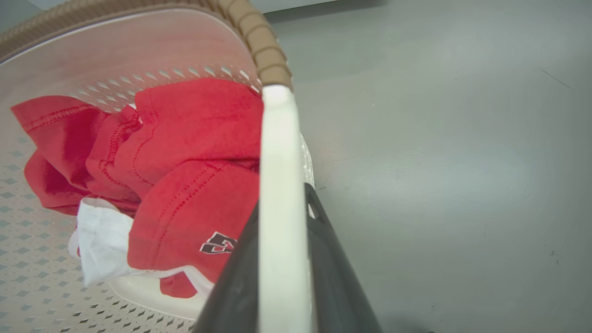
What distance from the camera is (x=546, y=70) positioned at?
0.665 feet
